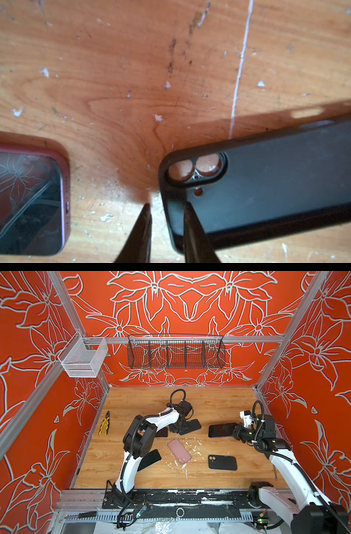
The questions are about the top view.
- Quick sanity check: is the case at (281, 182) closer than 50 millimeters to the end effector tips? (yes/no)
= no
